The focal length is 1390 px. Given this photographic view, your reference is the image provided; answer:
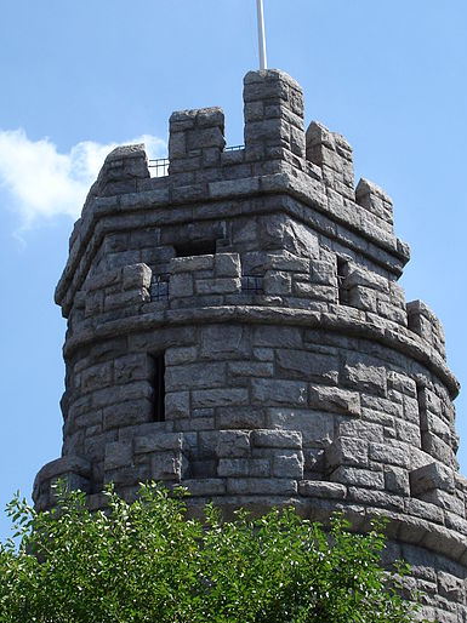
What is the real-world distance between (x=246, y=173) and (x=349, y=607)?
696 centimetres

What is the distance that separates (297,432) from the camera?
15.7 metres

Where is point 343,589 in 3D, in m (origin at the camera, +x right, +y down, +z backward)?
(0.94, 2.37, -11.95)

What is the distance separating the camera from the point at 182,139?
1790 cm

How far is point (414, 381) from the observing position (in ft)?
57.2

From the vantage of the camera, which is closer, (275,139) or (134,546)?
(134,546)

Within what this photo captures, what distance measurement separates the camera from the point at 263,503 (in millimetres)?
15144

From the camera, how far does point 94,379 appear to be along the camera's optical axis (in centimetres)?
1694

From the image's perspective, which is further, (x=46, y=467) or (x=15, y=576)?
(x=46, y=467)

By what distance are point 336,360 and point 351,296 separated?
1083 mm

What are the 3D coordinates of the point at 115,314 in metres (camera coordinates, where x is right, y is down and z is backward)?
(-1.43, 0.04, -16.93)

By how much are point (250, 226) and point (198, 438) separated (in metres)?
2.92

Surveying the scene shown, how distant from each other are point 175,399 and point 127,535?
3.71 metres

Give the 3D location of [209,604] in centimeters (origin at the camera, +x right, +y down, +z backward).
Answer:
(-20, 241, -1156)

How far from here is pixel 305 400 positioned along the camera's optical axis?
52.5 ft

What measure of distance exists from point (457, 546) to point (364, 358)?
2474 mm

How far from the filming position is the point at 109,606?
37.7 feet

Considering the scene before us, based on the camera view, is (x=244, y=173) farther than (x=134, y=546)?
Yes

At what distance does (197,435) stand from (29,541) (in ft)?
10.9

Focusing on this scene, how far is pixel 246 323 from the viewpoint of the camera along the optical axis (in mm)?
16276

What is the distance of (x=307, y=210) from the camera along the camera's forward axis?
1738cm
